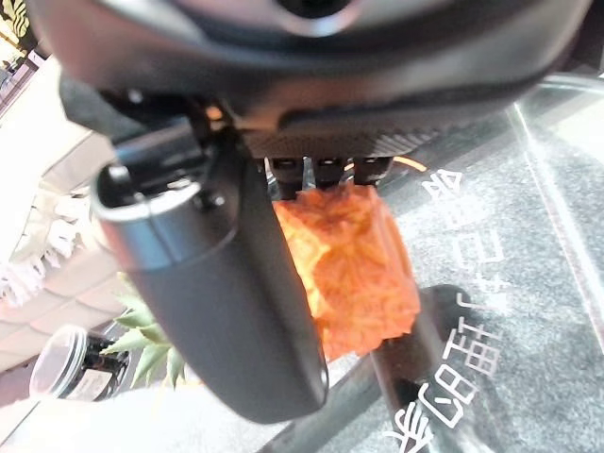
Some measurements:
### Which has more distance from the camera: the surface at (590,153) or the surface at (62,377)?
surface at (62,377)

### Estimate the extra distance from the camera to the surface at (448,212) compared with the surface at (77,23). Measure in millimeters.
155

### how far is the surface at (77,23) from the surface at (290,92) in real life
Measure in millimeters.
31

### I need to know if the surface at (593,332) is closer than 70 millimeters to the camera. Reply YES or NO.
NO

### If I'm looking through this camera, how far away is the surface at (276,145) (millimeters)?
70

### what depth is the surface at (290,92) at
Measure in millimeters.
49

